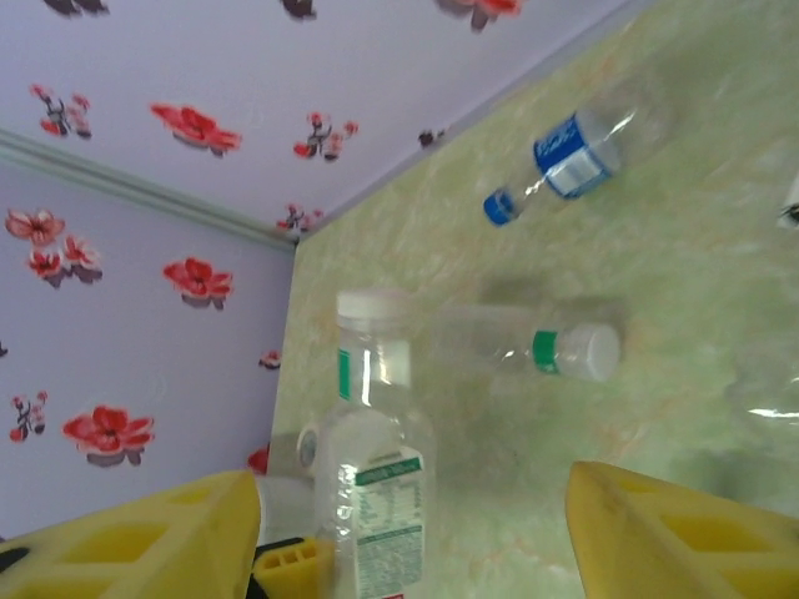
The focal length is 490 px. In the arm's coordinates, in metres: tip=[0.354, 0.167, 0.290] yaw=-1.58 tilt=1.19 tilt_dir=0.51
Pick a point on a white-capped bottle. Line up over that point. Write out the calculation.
White-capped bottle: at (368, 449)
Where the gripper would land: right of the image
Offset right in the image ≈ -0.136 m
Offset up in the image ≈ 0.041 m
Image right, in the arm's axes = (cos(yaw), sin(yaw)) = (cos(-1.58), sin(-1.58)) = (-0.009, -1.000)
Image up, in the arm's axes = (-sin(yaw), cos(yaw)) = (1.000, -0.009)
Move = offset right × image right + offset up × image up = -0.136 × (-0.009, -1.000) + 0.041 × (1.000, -0.009) = (0.042, 0.136) m
Goal = tip + move = (0.354, 0.167) + (0.042, 0.136) = (0.396, 0.303) m
Length of the move = √(0.042² + 0.136²) = 0.142 m
Already lined up (within 0.02 m)? 0.142 ≥ 0.02, so no
